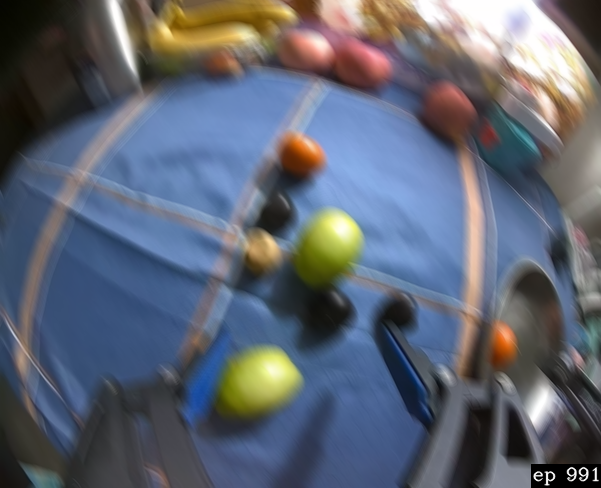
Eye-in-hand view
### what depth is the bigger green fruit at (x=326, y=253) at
Looks like 0.131 meters.

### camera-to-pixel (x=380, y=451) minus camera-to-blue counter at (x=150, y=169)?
Approximately -0.038 meters.

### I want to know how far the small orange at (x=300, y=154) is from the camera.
The camera is 0.156 meters from the small orange at (x=300, y=154).

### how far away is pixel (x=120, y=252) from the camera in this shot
0.142 meters.

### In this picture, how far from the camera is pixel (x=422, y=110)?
It's about 0.225 meters away.

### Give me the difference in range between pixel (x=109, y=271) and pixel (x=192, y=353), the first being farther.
The gap is 0.051 meters.

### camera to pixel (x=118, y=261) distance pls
Depth: 0.140 meters.

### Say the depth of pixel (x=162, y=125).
0.182 meters.

